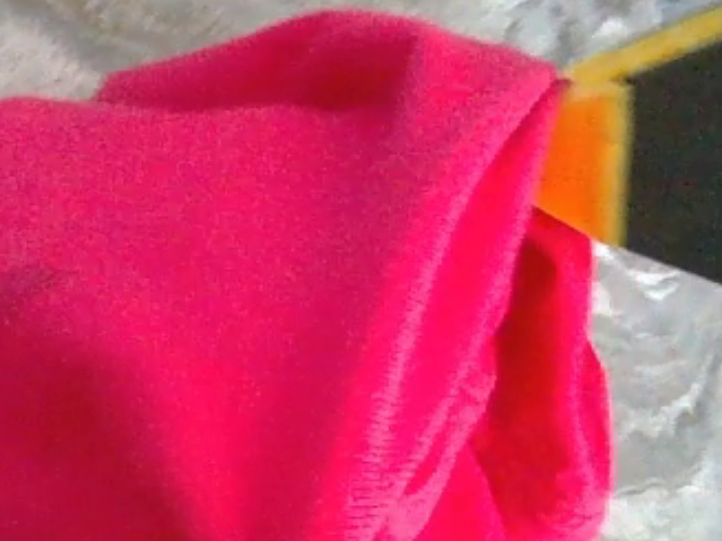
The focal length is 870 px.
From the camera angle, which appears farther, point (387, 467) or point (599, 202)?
point (599, 202)

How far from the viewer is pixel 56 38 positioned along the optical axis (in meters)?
0.265

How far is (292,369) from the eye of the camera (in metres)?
0.096

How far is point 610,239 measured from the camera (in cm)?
19.2

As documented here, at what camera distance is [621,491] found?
0.456 meters

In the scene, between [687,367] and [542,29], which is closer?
[542,29]

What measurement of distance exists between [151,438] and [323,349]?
2.1cm

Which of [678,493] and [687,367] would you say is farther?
[687,367]

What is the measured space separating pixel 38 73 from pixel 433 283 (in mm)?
196

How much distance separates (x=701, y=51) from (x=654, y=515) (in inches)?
14.12

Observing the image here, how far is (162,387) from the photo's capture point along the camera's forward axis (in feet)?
0.324

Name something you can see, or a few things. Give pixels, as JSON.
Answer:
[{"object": "t-shirt", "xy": [85, 367]}]

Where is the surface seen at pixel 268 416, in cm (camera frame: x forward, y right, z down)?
(9.1, -1.0, 1.5)

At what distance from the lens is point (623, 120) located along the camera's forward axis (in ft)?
0.599

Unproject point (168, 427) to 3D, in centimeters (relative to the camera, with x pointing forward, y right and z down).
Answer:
(9.3, -2.1, 1.7)

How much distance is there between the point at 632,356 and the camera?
0.496 meters

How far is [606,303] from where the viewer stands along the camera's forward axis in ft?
1.603

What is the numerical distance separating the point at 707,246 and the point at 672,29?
2.00 inches
